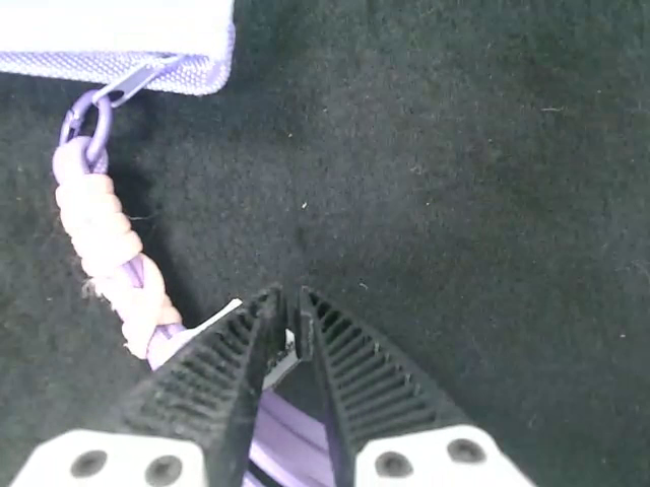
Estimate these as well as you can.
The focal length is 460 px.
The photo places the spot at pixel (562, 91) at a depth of fifteen centimetres.
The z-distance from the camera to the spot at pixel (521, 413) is fifteen centimetres.
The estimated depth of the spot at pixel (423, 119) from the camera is fifteen centimetres.
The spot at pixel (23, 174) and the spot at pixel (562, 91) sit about eighteen centimetres from each other.
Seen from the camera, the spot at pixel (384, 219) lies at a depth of fifteen centimetres.
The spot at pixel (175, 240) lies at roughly fifteen centimetres from the camera.
